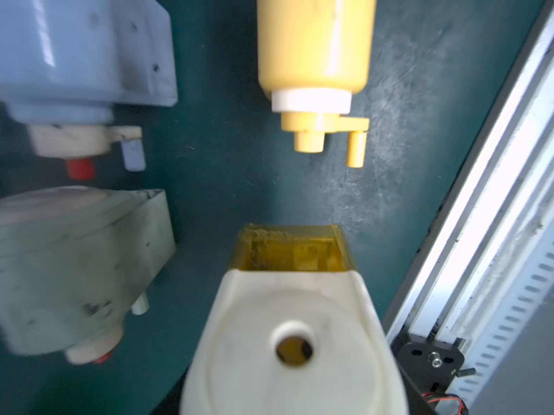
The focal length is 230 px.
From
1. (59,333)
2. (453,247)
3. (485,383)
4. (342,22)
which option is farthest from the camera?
(485,383)

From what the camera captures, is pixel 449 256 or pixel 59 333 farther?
pixel 449 256

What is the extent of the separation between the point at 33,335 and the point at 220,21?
0.180m

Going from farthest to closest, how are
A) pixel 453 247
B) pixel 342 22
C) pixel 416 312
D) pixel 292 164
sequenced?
1. pixel 416 312
2. pixel 453 247
3. pixel 292 164
4. pixel 342 22

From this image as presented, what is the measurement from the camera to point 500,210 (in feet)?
0.603

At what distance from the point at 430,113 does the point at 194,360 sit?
195 mm

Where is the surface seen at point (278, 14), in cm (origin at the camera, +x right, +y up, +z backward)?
(0.1, 6.3, -7.9)

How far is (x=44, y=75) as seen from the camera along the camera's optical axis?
0.273ft

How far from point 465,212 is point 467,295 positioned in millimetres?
78

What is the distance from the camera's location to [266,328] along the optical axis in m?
0.062

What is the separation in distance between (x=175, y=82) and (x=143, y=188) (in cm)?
7.6

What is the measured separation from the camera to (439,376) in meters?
0.224

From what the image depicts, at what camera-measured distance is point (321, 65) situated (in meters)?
0.081

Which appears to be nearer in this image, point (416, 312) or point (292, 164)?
point (292, 164)

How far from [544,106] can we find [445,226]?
0.107 meters

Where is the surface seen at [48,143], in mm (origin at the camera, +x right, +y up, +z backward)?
(-94, 25, -101)

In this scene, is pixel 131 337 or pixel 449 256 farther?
pixel 131 337

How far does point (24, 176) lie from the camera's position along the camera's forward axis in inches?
6.99

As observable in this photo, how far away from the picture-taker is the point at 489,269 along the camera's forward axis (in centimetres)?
19.9

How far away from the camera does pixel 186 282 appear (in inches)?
7.98

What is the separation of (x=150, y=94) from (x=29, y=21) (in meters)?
0.048

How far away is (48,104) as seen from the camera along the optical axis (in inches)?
3.62

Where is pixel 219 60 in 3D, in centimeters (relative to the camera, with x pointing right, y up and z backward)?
(-3.7, 9.1, -15.3)
